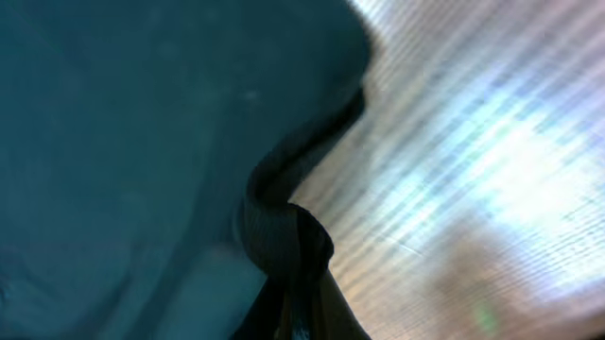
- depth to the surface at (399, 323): 21.8 centimetres
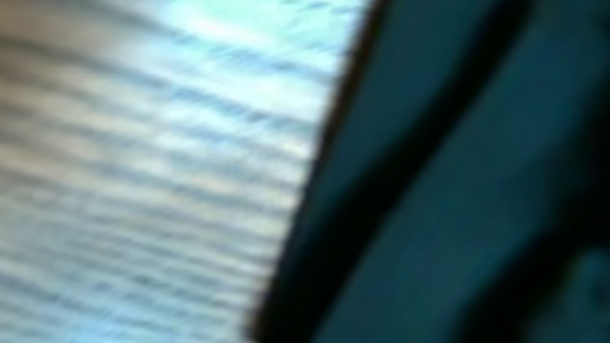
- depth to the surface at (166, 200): 13.0 centimetres
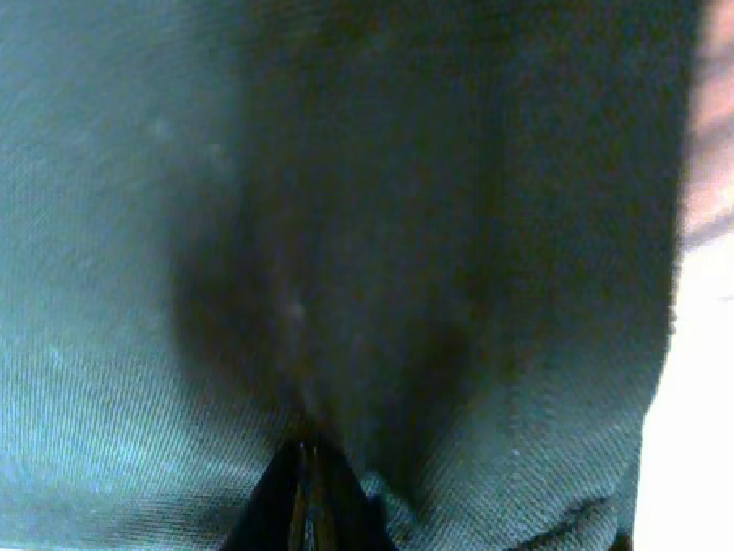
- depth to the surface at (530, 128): 7.0 centimetres
